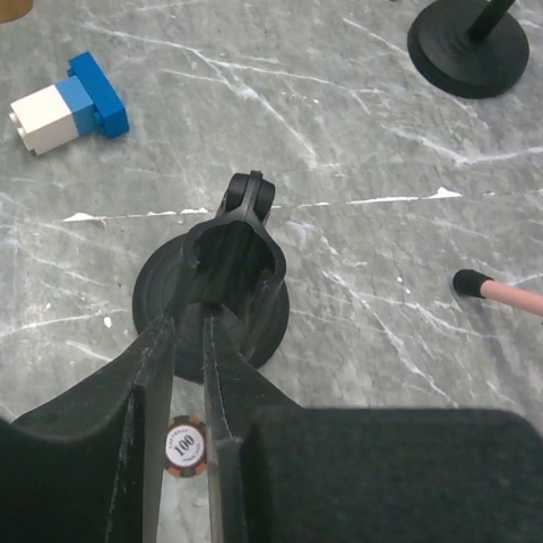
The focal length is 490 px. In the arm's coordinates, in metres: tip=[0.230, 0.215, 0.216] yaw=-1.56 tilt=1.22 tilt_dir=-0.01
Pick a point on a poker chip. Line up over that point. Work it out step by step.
Poker chip: at (187, 429)
Going straight down, the gripper lands at: (182, 396)
Gap right in the image ~ 0.003 m
Gap up in the image ~ -0.022 m
Image right, in the arm's axes = (cos(yaw), sin(yaw)) = (cos(-1.56), sin(-1.56)) = (0.011, -1.000)
Image up, in the arm's axes = (-sin(yaw), cos(yaw)) = (1.000, 0.011)
Move = gap right * image right + gap up * image up = 0.003 * (0.011, -1.000) + (-0.022) * (1.000, 0.011) = (-0.022, -0.003) m
Target = tip + move = (0.230, 0.215) + (-0.022, -0.003) = (0.208, 0.212) m
Distance to move = sqrt((-0.022)**2 + (-0.003)**2) = 0.022 m
Already lined up (within 0.02 m)? 0.022 >= 0.02, so no
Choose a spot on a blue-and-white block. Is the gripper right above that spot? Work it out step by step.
Blue-and-white block: at (77, 106)
Going straight down, the gripper lands at: (182, 396)
Gap right in the image ~ -0.086 m
Gap up in the image ~ 0.217 m
Image right, in the arm's axes = (cos(yaw), sin(yaw)) = (cos(-1.56), sin(-1.56)) = (0.011, -1.000)
Image up, in the arm's axes = (-sin(yaw), cos(yaw)) = (1.000, 0.011)
Move = gap right * image right + gap up * image up = -0.086 * (0.011, -1.000) + 0.217 * (1.000, 0.011) = (0.216, 0.088) m
Target = tip + move = (0.230, 0.215) + (0.216, 0.088) = (0.446, 0.303) m
Distance to move = sqrt(0.216**2 + 0.088**2) = 0.233 m
Lined up (within 0.02 m)? 0.233 >= 0.02, so no
